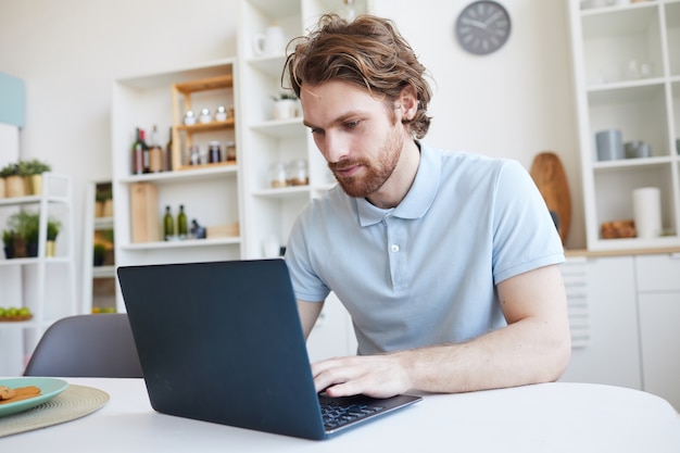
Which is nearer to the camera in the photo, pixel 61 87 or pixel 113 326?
pixel 113 326

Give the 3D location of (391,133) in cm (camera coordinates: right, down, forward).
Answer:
(11, -20, 138)

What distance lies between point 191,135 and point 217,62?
0.55 m

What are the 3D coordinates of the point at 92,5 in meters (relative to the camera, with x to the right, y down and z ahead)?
(-1.73, -1.54, 4.42)

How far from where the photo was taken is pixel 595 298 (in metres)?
2.98

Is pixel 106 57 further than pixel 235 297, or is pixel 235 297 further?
pixel 106 57

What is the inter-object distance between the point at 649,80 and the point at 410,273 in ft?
7.56

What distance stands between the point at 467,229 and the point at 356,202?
266mm

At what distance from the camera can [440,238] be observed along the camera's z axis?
134cm

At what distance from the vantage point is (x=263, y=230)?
3668 millimetres

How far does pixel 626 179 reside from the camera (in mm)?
3293

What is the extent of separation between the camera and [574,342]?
2.94 metres

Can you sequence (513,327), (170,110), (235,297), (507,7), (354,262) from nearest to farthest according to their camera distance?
1. (235,297)
2. (513,327)
3. (354,262)
4. (507,7)
5. (170,110)

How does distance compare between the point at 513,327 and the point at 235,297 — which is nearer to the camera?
the point at 235,297

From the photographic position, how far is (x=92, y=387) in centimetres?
114

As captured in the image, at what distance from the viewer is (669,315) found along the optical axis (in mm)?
2893

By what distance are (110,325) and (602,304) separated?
228cm

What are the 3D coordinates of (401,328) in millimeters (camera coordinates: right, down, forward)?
(133, 222, 1376)

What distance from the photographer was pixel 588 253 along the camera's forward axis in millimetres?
2986

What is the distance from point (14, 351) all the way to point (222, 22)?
2.63 m

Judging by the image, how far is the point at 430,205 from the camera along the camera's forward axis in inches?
53.9

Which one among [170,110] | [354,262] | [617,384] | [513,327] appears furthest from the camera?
[170,110]

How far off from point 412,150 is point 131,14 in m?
3.49
